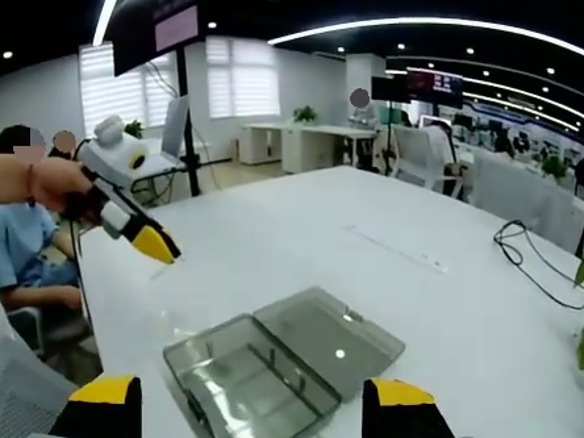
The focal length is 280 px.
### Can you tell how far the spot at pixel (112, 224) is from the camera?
Roughly 255 mm from the viewpoint.

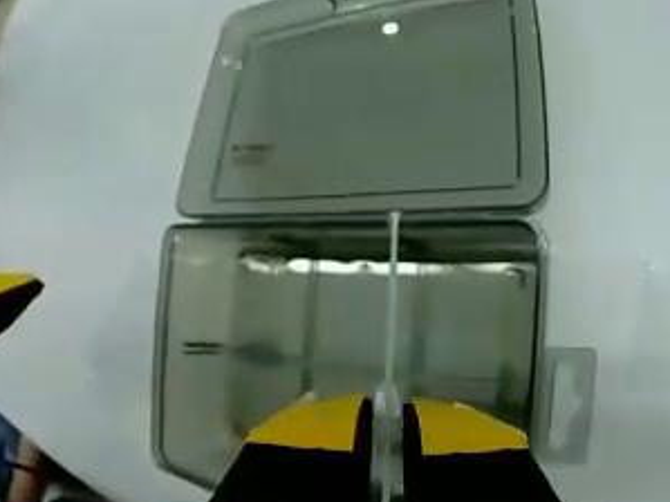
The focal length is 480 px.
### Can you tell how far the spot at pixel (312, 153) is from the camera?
Roughly 200 mm from the viewpoint.

